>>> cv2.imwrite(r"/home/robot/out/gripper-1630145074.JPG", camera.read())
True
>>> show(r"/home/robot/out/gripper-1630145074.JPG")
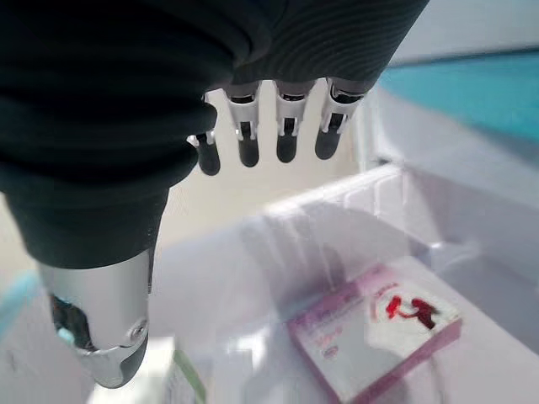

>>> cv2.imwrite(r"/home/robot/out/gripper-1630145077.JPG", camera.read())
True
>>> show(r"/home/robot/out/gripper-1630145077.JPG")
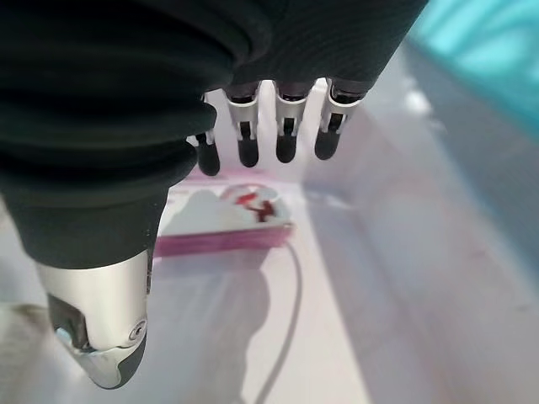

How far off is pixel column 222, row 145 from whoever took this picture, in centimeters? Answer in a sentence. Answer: Judging by eye, pixel column 222, row 145 is 25.9 cm from the camera.
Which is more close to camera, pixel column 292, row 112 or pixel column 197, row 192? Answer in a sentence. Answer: Between pixel column 292, row 112 and pixel column 197, row 192, the lens is nearest to pixel column 292, row 112.
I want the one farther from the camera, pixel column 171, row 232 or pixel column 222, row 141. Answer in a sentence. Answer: Of pixel column 171, row 232 and pixel column 222, row 141, the camera is farther from pixel column 222, row 141.
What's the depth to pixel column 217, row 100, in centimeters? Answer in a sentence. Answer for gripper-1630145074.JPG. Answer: Pixel column 217, row 100 appears at a camera distance of 44.2 cm.
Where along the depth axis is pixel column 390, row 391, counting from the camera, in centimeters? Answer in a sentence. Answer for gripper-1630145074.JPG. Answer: The estimated depth of pixel column 390, row 391 from the camera is 18.8 cm.
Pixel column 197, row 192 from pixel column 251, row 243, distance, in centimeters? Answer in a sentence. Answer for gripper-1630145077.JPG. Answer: The segment joining pixel column 197, row 192 and pixel column 251, row 243 has a length of 6.7 cm.
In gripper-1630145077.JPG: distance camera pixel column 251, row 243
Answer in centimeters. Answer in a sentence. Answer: The camera is separated from pixel column 251, row 243 by 21.2 cm.
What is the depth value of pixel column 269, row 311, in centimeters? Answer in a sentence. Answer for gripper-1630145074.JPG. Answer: From where the picture was taken, pixel column 269, row 311 is about 26.8 cm away.
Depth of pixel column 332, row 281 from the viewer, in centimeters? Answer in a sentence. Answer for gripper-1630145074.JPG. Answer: Judging by eye, pixel column 332, row 281 is 28.4 cm from the camera.
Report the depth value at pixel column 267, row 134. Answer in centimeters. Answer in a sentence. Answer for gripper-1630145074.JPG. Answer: The image puts pixel column 267, row 134 at a depth of 49.2 cm.
